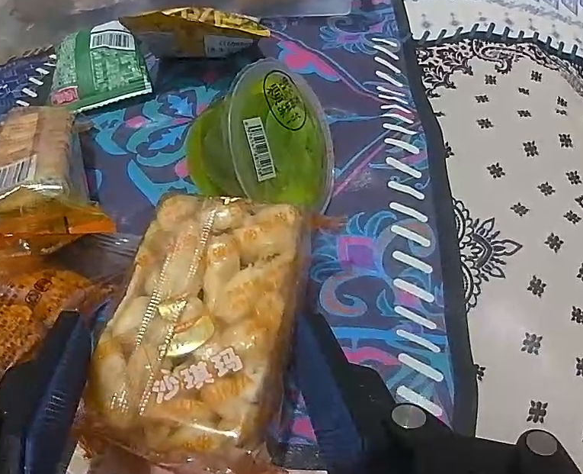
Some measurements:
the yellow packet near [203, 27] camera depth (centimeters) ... 19
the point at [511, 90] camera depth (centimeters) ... 20
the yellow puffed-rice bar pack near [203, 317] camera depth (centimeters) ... 11
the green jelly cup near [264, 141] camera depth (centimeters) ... 14
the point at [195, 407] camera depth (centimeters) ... 10
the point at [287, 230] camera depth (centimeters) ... 13
